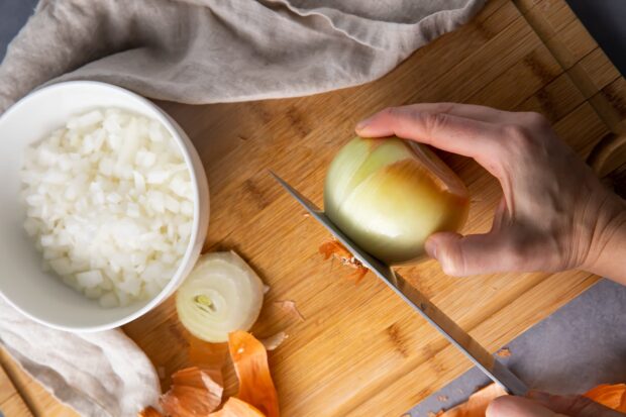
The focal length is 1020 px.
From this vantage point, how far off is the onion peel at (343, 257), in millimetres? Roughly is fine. 625 mm
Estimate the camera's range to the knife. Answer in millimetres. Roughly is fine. 571 mm
